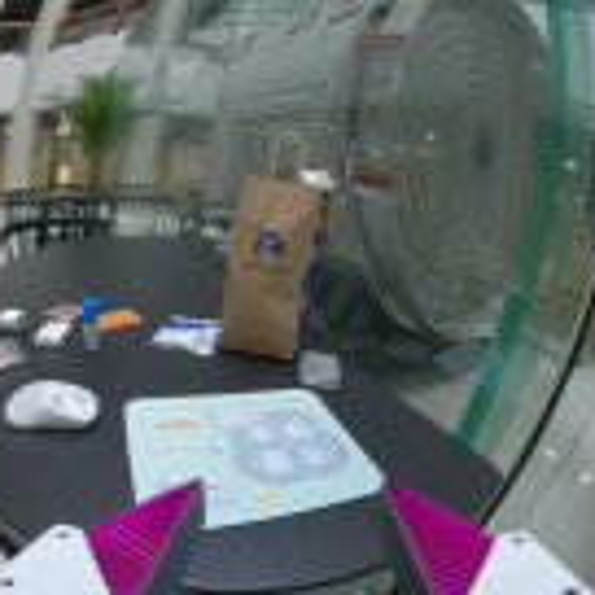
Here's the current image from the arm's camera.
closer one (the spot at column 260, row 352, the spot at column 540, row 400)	spot at column 540, row 400
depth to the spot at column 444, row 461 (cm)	43.1
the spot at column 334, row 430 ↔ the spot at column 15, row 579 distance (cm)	43.7
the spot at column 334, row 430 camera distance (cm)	46.2
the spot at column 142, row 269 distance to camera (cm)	103.5
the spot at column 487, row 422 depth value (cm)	48.5
